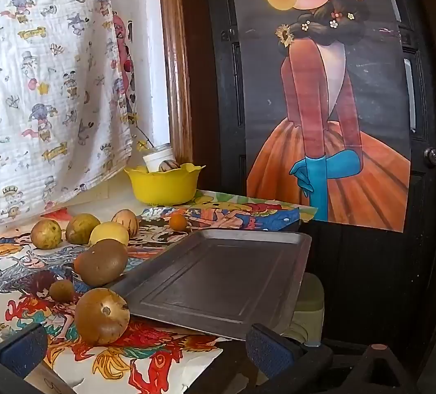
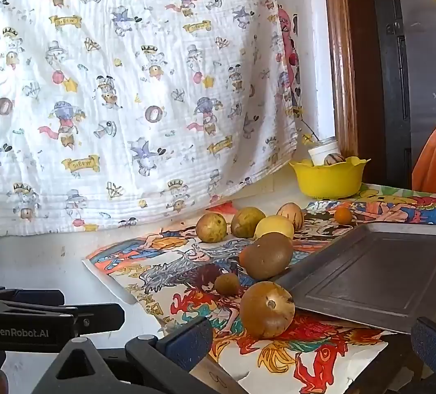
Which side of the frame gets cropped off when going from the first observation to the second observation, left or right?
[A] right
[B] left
[A]

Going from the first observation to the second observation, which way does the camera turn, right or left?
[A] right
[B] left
[B]

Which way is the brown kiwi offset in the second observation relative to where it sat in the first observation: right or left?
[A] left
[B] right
[B]

